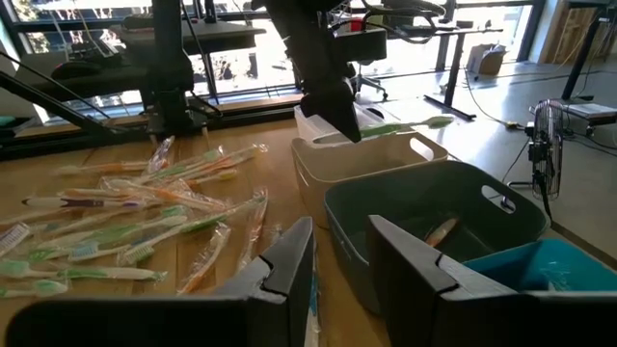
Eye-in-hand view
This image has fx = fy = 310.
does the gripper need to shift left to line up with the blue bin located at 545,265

nope

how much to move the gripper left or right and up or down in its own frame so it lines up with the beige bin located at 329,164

It's 1.2 centimeters to the right and 10.9 centimeters down in the gripper's frame.

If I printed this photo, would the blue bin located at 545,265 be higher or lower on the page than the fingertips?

The blue bin located at 545,265 is lower in the photo.

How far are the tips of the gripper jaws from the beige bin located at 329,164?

It's 40.0 centimeters.

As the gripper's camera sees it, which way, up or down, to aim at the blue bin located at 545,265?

Down, as the camera sees it.

